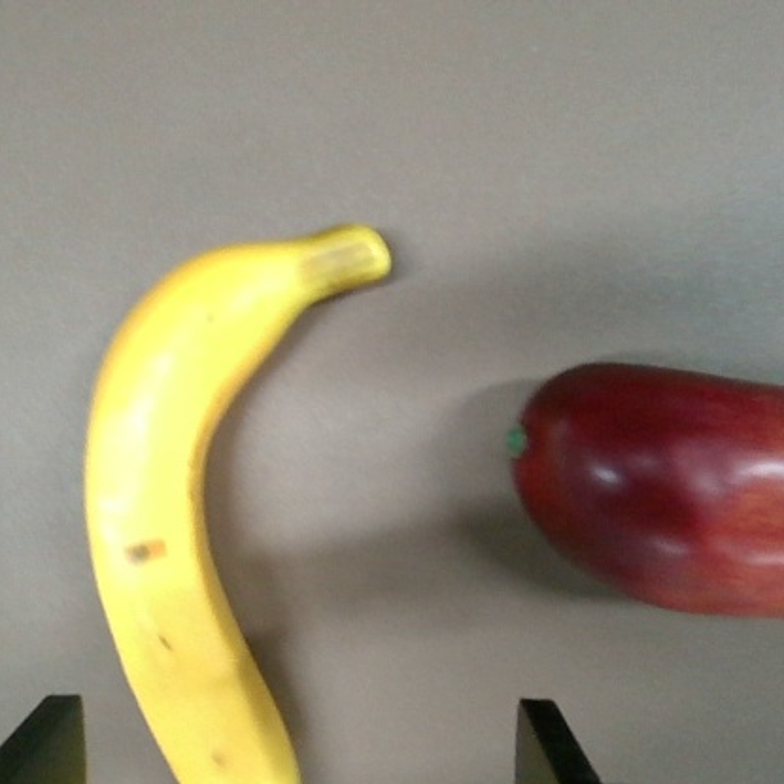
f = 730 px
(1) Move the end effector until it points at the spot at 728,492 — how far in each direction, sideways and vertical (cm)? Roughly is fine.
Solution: 10 cm right, 5 cm up
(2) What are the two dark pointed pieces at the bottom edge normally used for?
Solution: They look like gripper fingers, which are used to grasp and pick things up.
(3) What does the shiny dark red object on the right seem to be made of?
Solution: Smooth, glossy plastic, it seems
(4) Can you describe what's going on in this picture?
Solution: A yellow banana, probably a fake one, curves down the left side of a plain grey surface. A glossy dark red, rounded object with a small green tip is partly in view on the right. Two dark gripper tips poke in at the bottom edge.
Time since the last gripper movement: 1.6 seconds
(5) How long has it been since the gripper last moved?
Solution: It has been 1.6 seconds since the gripper last moved.
